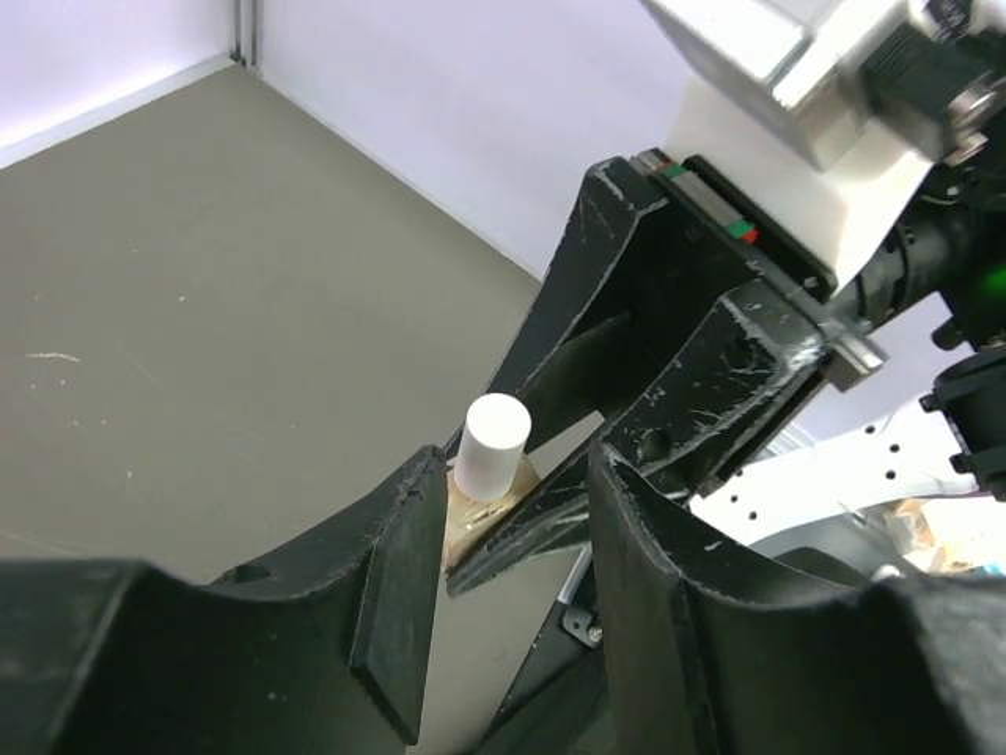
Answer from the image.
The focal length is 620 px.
need width of the cap at 494,445
Don't use digits. fifteen millimetres
What depth would a depth sensor at the camera report for the cap at 494,445? Don't use digits. one hundred forty-five millimetres
